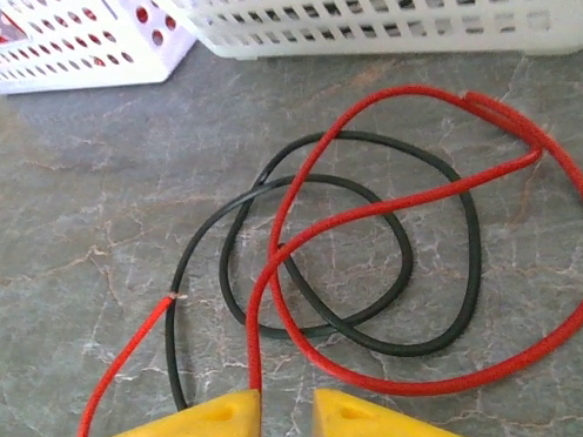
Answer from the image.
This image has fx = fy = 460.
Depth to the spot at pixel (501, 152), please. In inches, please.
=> I'd say 6 in.
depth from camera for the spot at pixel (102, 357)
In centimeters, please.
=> Estimated at 17 cm.
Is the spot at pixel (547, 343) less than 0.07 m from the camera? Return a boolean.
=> false
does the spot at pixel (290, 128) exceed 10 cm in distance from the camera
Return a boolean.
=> true
